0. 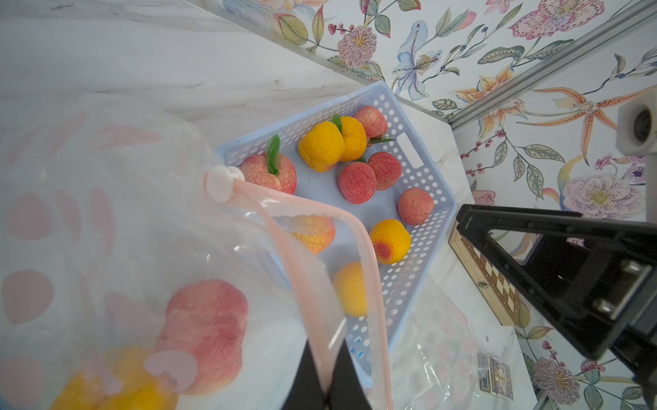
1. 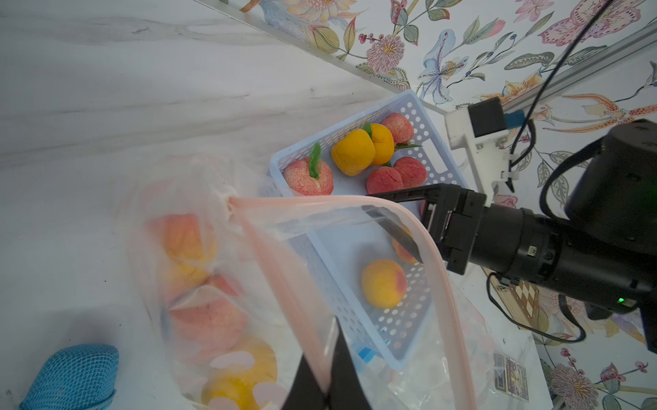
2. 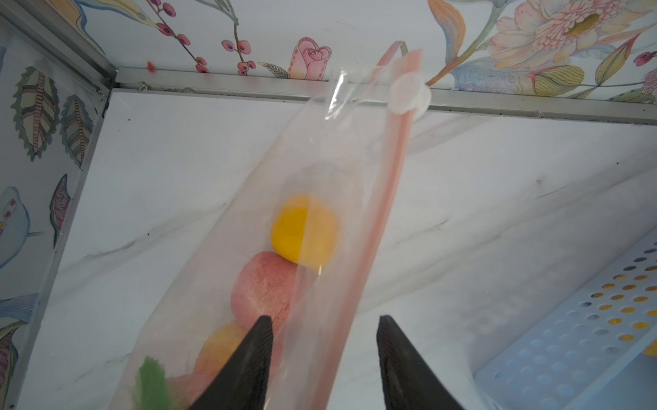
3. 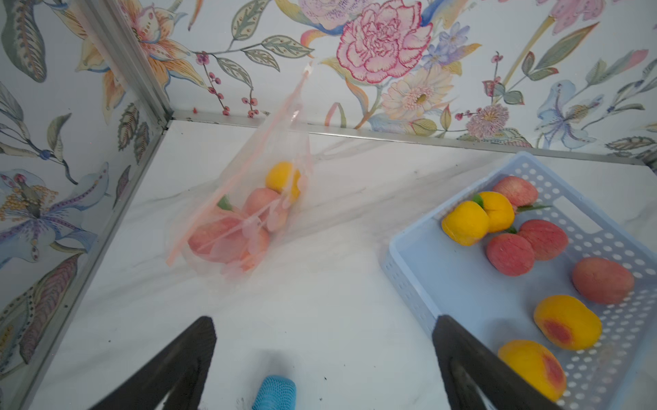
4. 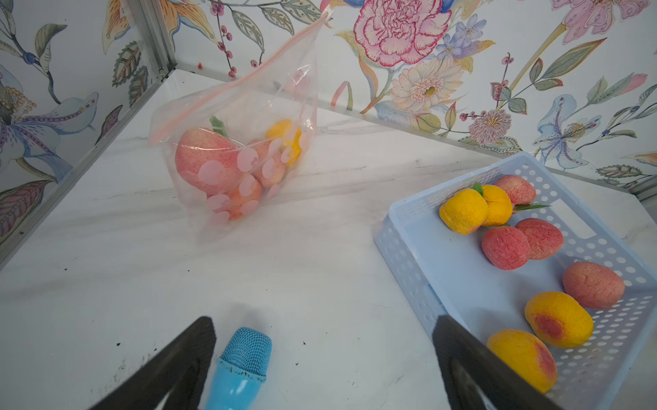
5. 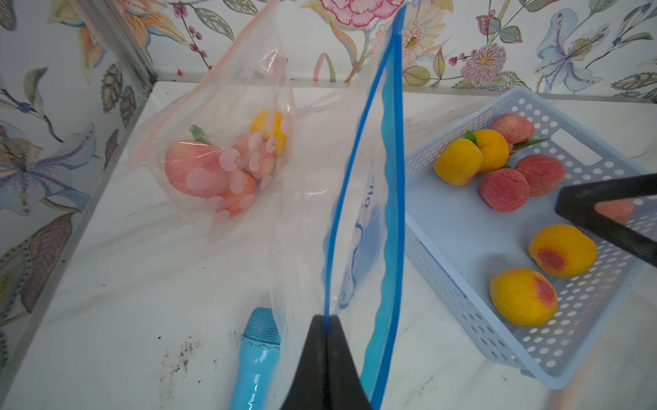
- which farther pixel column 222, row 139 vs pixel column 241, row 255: pixel column 241, row 255
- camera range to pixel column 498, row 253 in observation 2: 235mm
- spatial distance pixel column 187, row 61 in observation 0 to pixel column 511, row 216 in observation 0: 382mm
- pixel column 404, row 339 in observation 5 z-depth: 282mm
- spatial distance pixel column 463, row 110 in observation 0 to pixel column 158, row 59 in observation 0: 811mm
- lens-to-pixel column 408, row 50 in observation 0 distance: 526mm
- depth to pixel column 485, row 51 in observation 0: 554mm
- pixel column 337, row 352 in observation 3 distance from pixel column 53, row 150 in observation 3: 475mm
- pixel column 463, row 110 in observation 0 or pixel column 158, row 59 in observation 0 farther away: pixel column 463, row 110 in observation 0
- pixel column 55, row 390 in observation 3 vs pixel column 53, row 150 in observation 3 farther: pixel column 53, row 150 in observation 3
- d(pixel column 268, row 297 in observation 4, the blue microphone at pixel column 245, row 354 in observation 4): 72mm
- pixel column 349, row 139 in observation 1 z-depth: 326mm
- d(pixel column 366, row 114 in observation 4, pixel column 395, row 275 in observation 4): 343mm
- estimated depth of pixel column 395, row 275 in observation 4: 314mm
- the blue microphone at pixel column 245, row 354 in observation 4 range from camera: 208mm
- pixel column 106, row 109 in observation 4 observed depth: 395mm
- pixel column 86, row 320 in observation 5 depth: 273mm
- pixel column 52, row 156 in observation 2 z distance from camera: 273mm
